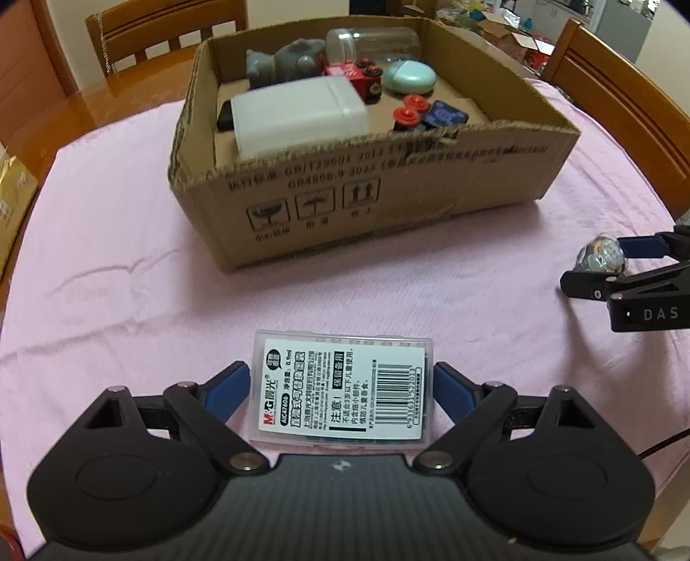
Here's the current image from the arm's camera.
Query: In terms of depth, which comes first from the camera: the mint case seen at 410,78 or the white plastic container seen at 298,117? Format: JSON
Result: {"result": "white plastic container"}
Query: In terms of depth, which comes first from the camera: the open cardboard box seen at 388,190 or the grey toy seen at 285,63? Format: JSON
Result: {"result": "open cardboard box"}
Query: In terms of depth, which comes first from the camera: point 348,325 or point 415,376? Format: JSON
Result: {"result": "point 415,376"}
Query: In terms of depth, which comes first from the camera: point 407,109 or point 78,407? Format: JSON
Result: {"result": "point 78,407"}
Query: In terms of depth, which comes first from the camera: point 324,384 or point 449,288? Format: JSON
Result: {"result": "point 324,384"}
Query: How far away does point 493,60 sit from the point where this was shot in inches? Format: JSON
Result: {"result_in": 8.0}
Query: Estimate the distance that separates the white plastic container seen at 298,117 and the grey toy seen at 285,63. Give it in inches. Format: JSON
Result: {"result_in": 4.1}
